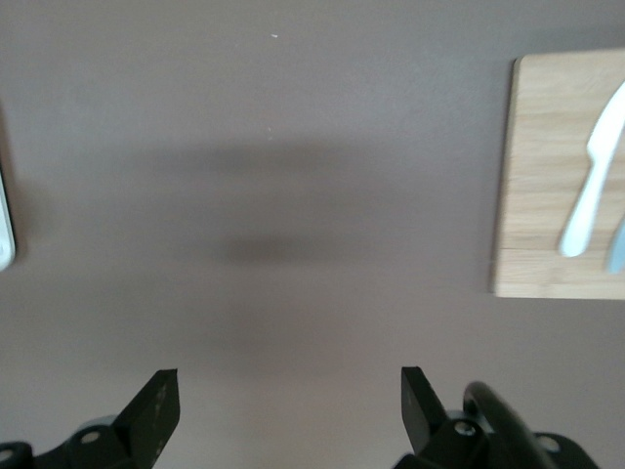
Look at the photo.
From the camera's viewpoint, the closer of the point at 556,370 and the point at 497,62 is the point at 497,62.
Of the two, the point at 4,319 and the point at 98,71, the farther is the point at 4,319.
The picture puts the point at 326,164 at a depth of 393 millimeters.
